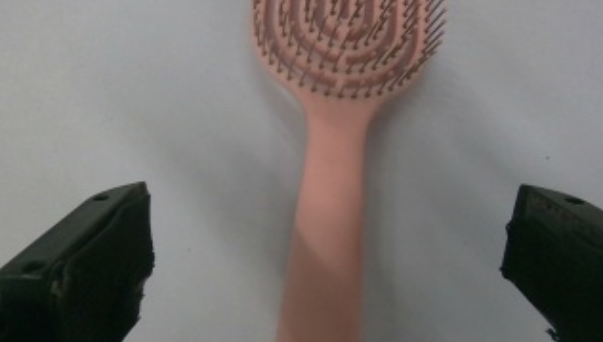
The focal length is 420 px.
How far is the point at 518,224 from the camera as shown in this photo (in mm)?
91

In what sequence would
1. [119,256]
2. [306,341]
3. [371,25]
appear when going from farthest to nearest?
[371,25]
[306,341]
[119,256]

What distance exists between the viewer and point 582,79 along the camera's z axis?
173 millimetres

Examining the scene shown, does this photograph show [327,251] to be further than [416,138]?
No

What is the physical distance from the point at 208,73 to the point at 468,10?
0.109 m

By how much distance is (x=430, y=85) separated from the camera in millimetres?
169

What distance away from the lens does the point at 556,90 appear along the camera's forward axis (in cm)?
17.2

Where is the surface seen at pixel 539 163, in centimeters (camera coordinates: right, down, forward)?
(9.4, -0.3, 16.8)

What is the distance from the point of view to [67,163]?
0.510ft

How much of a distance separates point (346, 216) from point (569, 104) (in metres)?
0.108

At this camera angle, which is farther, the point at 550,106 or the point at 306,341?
the point at 550,106

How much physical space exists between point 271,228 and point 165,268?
0.141 ft

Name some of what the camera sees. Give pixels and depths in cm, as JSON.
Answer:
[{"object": "handle", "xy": [331, 239], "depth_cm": 13.5}]

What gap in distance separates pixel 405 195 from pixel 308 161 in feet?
0.149

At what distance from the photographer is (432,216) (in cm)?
16.2

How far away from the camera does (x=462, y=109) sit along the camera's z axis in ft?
0.553

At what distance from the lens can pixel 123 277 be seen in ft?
0.254

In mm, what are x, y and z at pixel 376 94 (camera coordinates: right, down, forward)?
(27, -27, 149)
